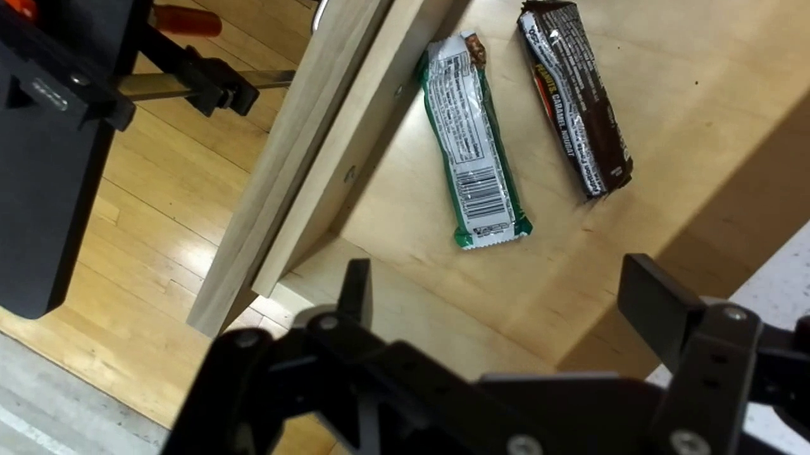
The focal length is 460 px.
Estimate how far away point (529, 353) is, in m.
0.355
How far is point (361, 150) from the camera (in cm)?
27.6
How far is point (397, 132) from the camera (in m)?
0.318
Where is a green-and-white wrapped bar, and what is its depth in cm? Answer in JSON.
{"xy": [474, 145], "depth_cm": 28.6}
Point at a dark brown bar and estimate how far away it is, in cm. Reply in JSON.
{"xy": [576, 95], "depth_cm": 26.3}
